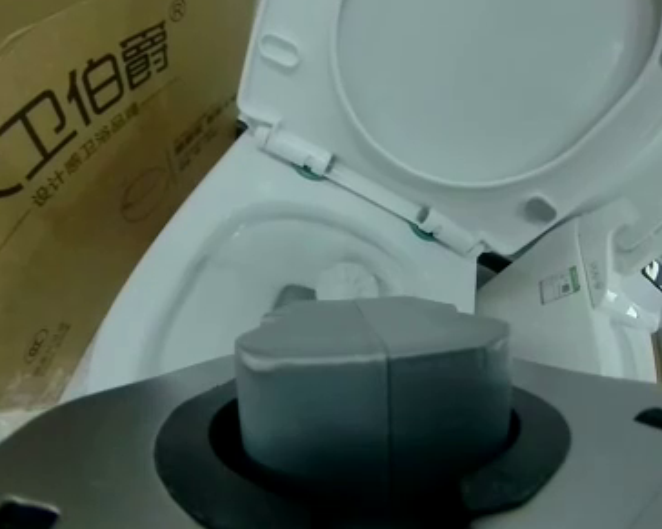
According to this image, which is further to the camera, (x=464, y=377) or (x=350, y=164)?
(x=350, y=164)

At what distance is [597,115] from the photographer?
0.492 ft

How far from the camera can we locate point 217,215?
0.888ft

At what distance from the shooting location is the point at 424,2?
0.139m

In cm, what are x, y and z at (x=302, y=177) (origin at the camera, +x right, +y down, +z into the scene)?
(-3.5, -10.2, 31.4)

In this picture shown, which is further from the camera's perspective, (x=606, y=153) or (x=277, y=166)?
(x=277, y=166)

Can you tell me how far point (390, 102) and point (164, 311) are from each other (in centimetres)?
27.6

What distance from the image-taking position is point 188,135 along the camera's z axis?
0.486 metres

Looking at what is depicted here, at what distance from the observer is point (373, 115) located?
0.225m

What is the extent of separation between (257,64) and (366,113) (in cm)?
11.3

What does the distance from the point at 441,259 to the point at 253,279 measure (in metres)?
0.257

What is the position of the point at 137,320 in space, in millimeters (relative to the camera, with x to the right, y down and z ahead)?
(-163, 53, 215)

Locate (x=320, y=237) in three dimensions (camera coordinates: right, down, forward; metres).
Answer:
(-0.014, -0.037, 0.376)

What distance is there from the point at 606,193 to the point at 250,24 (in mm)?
914

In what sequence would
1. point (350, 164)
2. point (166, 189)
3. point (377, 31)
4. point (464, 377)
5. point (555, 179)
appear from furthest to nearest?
point (166, 189), point (350, 164), point (555, 179), point (377, 31), point (464, 377)

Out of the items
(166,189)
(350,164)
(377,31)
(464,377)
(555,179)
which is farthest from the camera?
(166,189)

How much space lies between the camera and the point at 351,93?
21.2 cm

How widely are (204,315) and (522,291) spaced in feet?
2.267

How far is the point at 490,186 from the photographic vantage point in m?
0.236

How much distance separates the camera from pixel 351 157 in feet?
0.920

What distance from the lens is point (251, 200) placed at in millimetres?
290

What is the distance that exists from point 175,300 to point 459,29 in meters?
0.354
